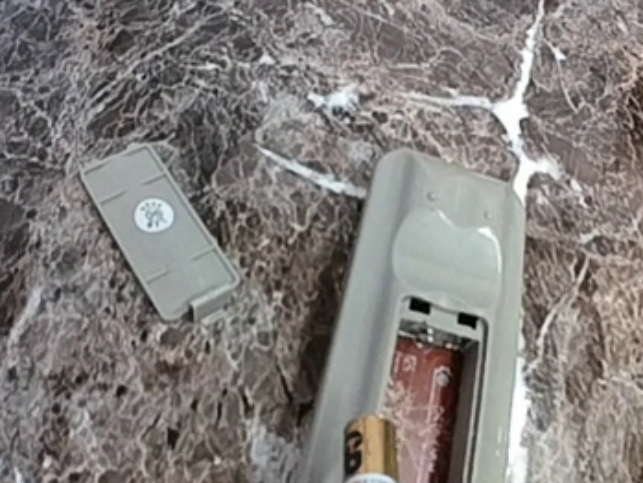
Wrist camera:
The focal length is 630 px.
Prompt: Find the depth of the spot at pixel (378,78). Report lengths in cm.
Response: around 22.6 cm

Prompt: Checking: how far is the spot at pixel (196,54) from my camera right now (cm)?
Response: around 21.5 cm

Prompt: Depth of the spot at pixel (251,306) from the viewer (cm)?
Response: around 16.8 cm

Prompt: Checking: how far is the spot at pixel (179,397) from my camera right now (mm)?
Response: around 151 mm

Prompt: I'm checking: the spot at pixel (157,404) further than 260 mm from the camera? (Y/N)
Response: N

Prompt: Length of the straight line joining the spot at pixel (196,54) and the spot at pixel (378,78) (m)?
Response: around 0.067 m

